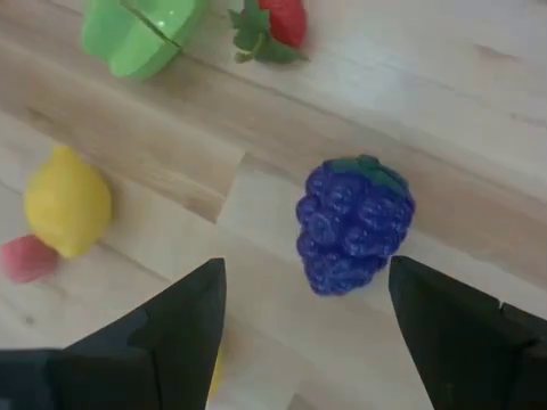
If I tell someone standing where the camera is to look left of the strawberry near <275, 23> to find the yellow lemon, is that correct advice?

yes

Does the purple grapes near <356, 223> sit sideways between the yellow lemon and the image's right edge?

yes

